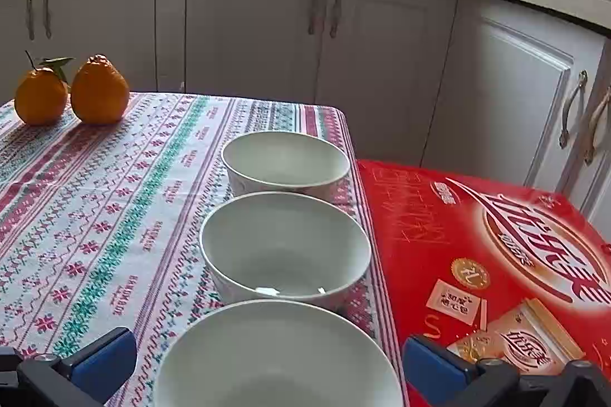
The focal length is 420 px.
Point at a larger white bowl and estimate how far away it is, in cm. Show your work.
Pixel: (268, 158)
Opposite edges: (223, 162), (349, 167)
Apparent size = √((349 - 223)² + (167 - 162)²) = 126 px
Real size ≈ 10.9 cm
Depth = focal length × real size / apparent size = 420 × 10.9 / 126 = 36.3 cm
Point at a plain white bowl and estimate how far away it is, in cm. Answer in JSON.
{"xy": [258, 372], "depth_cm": 21.4}
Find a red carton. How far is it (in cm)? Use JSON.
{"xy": [494, 269], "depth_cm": 35.2}
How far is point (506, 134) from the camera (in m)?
0.78
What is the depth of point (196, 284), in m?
0.30
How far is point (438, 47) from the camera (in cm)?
104.3
